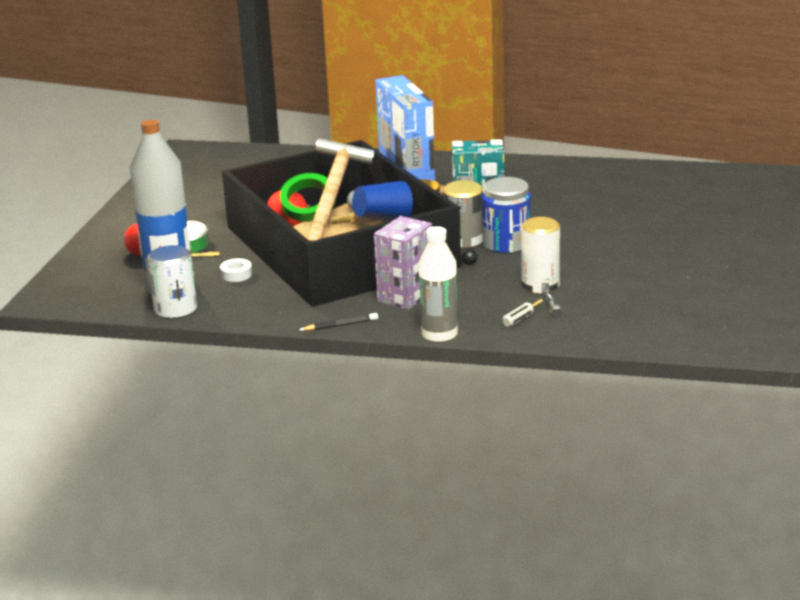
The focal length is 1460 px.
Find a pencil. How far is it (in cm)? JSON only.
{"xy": [342, 322], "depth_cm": 246.8}
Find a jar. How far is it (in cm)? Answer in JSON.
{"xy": [504, 214], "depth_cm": 265.8}
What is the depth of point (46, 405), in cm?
402.1
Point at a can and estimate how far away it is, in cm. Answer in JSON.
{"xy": [468, 210], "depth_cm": 268.9}
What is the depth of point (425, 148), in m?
2.83
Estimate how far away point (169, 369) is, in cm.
417.3
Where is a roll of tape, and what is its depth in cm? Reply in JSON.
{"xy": [296, 186], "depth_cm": 276.6}
